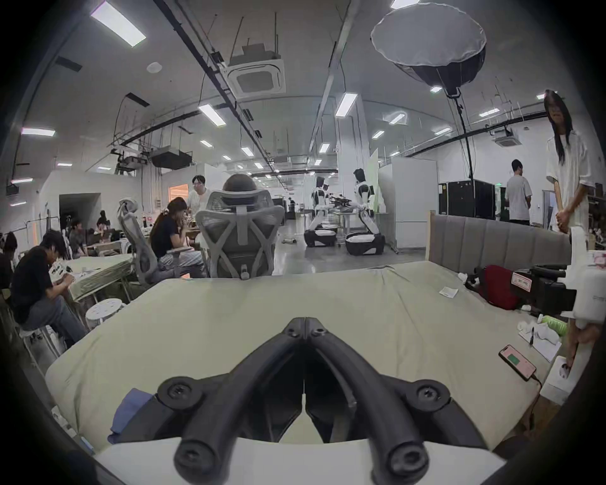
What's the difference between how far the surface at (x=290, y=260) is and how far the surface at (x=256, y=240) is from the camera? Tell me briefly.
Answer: Approximately 203.7 centimeters.
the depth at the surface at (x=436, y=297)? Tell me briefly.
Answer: Close to 66.2 centimeters.
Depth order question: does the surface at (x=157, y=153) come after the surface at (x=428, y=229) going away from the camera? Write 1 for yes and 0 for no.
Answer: 1
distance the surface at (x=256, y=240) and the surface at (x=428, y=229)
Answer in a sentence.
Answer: They're about 122.2 centimeters apart.
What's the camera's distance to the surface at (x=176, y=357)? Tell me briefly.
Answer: About 39.9 centimeters from the camera.
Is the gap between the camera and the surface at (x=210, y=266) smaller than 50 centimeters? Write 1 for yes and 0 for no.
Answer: 0
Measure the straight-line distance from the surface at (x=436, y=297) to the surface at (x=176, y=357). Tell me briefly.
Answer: 105.3 centimeters
